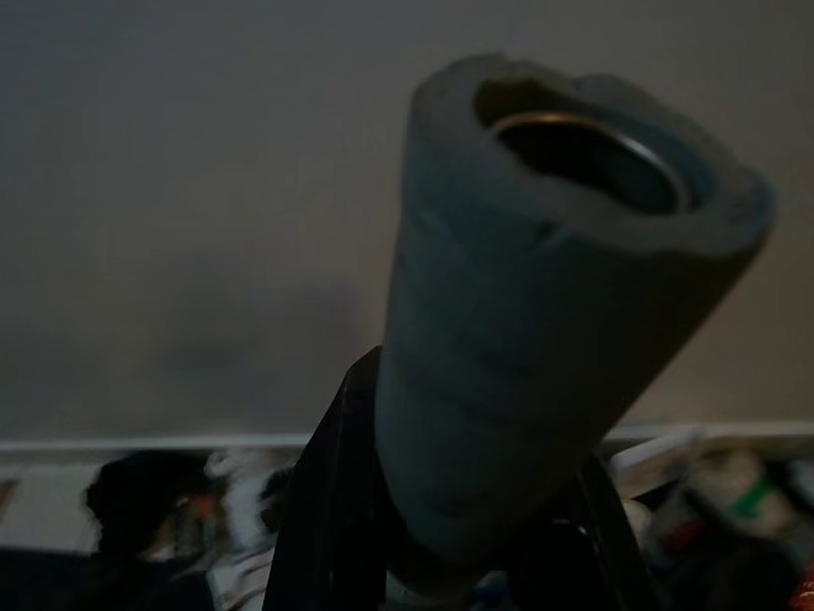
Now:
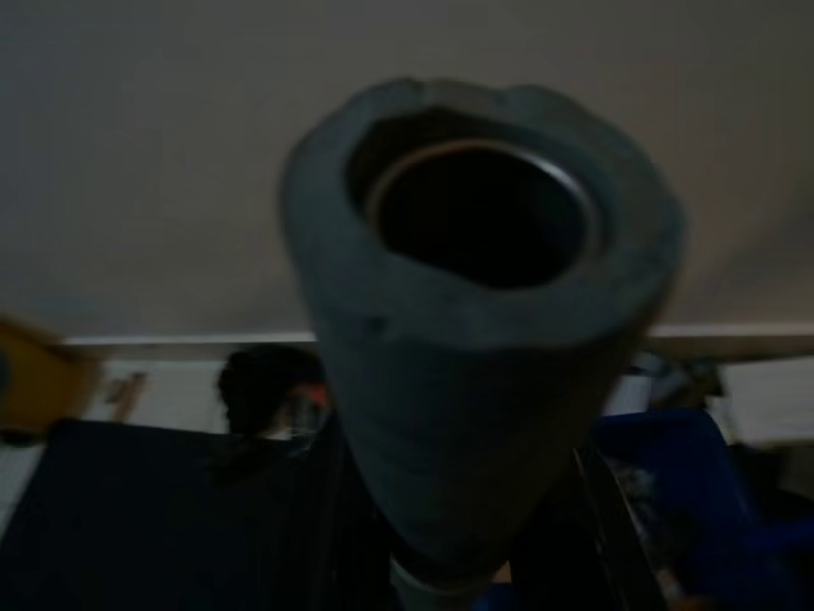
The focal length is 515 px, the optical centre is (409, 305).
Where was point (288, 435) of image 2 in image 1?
[170, 555]
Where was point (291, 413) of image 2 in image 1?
[176, 528]
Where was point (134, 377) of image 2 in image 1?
[4, 485]
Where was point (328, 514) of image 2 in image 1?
on the gripper
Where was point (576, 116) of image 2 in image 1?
on the gripper
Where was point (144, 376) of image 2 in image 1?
[15, 484]
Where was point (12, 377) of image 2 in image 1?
out of view
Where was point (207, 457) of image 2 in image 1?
[74, 586]
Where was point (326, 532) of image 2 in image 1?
on the gripper
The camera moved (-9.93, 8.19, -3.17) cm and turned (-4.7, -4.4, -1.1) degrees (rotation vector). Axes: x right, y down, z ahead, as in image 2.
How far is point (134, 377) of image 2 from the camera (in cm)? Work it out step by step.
In image 1: (4, 485)
Lens distortion: small
Without the rotation = (4, 485) rotated by (4.7, 4.4, 1.1) degrees = (70, 424)
Disparity in x = 70 - 134 = -64 px
Pixels from centre = 70 - 409 = -339 px
Depth = (focal length × move right - pixels from centre × move ahead) / disparity = (515 × (-9.93) - (-339) × (-3.17)) / (-64) = (-5113.95 - 1074.63) / (-64) = -6188.58 / (-64) = 96.7 cm
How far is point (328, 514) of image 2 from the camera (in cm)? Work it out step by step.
In image 1: it moves with the camera, so can't triangulate
Depth ≈ 6.2 cm
